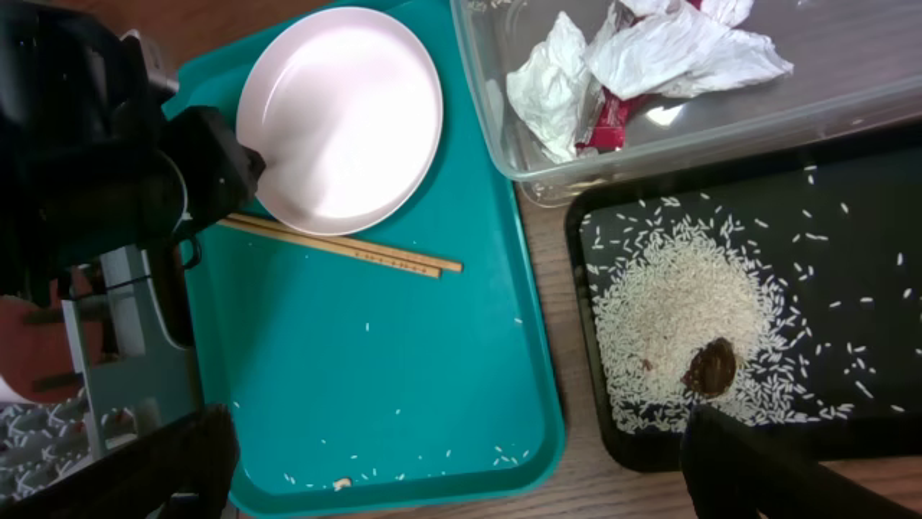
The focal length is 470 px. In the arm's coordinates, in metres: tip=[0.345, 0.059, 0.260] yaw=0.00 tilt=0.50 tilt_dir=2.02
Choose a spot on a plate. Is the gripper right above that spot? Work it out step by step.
Plate: pixel (340, 100)
Where the gripper would land: (538, 314)
Offset right in the picture ~ -0.168 m
Offset up in the picture ~ 0.175 m
Picture right, in the arm's axes = (cos(yaw), sin(yaw)) = (cos(0.00), sin(0.00)) = (1.000, 0.000)
Picture up, in the arm's axes = (-sin(yaw), cos(yaw)) = (0.000, 1.000)
Move = offset right * picture right + offset up * picture up = -0.168 * (1.000, 0.000) + 0.175 * (0.000, 1.000) = (-0.168, 0.175) m
Goal = tip + move = (0.345, 0.059) + (-0.168, 0.175) = (0.177, 0.234) m
Distance to move = sqrt((-0.168)**2 + 0.175**2) = 0.243 m
Lined up (within 0.02 m)? 0.243 >= 0.02, so no
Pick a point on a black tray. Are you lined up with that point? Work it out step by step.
Black tray: pixel (869, 163)
Where the gripper would land: (538, 314)
Offset right in the picture ~ 0.212 m
Offset up in the picture ~ 0.103 m
Picture right, in the arm's axes = (cos(yaw), sin(yaw)) = (cos(0.00), sin(0.00)) = (1.000, 0.000)
Picture up, in the arm's axes = (-sin(yaw), cos(yaw)) = (0.000, 1.000)
Move = offset right * picture right + offset up * picture up = 0.212 * (1.000, 0.000) + 0.103 * (0.000, 1.000) = (0.212, 0.103) m
Goal = tip + move = (0.345, 0.059) + (0.212, 0.103) = (0.557, 0.162) m
Distance to move = sqrt(0.212**2 + 0.103**2) = 0.236 m
Lined up (within 0.02 m)? 0.236 >= 0.02, so no
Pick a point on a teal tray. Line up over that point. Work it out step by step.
Teal tray: pixel (376, 368)
Where the gripper would land: (538, 314)
Offset right in the picture ~ -0.132 m
Offset up in the picture ~ -0.050 m
Picture right, in the arm's axes = (cos(yaw), sin(yaw)) = (cos(0.00), sin(0.00)) = (1.000, 0.000)
Picture up, in the arm's axes = (-sin(yaw), cos(yaw)) = (0.000, 1.000)
Move = offset right * picture right + offset up * picture up = -0.132 * (1.000, 0.000) + (-0.050) * (0.000, 1.000) = (-0.132, -0.050) m
Goal = tip + move = (0.345, 0.059) + (-0.132, -0.050) = (0.213, 0.009) m
Distance to move = sqrt((-0.132)**2 + (-0.050)**2) = 0.141 m
Lined up before moving (within 0.02 m)? 0.141 >= 0.02, so no
